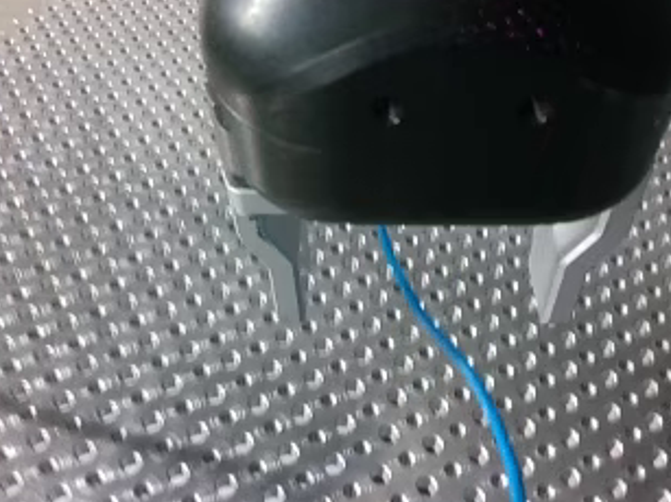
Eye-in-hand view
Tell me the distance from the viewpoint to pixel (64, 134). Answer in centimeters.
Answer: 43.5
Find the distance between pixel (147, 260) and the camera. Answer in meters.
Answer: 0.358
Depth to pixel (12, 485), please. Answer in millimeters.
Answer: 265
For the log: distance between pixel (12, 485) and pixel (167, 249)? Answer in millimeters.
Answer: 143
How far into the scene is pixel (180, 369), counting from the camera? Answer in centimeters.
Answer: 31.0
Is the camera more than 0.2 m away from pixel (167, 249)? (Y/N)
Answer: Y
